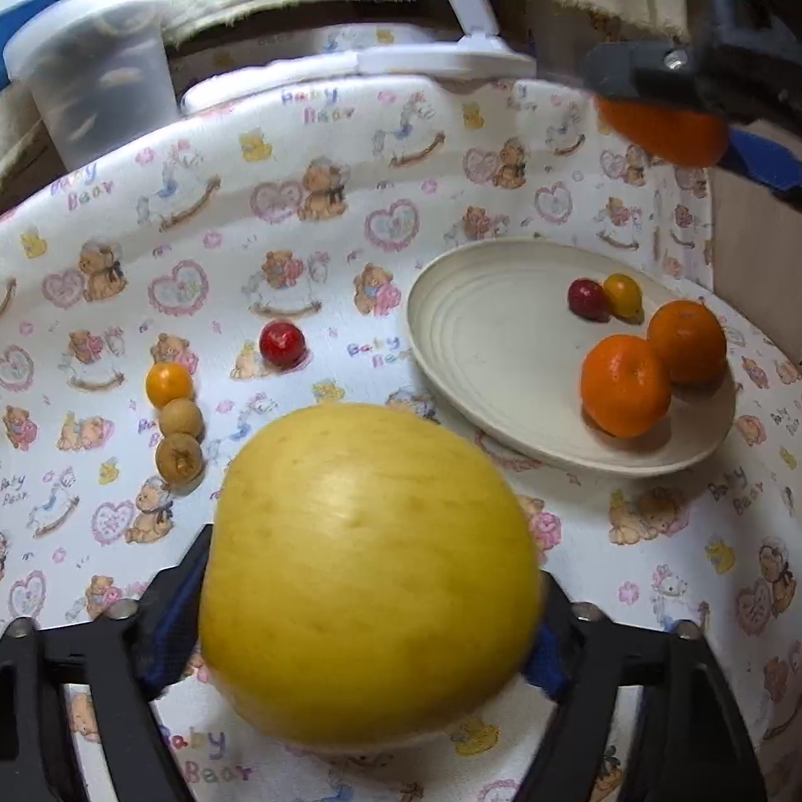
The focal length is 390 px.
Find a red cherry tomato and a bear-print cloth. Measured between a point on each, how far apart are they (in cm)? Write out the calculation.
Red cherry tomato: at (283, 344), depth ≈ 21.1 cm
Bear-print cloth: at (216, 246), depth ≈ 19.3 cm
Gap in the image plane ≈ 6.7 cm
Depth gap = 21.1 - 19.3 = 1.8 cm
Total distance = sqrt(gap in the image plane^2 + depth gap^2) = sqrt(6.7^2 + 1.8^2) = 6.9 cm
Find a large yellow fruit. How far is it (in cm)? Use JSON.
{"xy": [371, 597], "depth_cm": 6.0}
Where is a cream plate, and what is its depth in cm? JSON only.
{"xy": [496, 335], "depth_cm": 20.6}
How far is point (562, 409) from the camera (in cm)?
16.8
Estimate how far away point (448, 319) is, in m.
0.216
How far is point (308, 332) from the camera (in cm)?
23.2
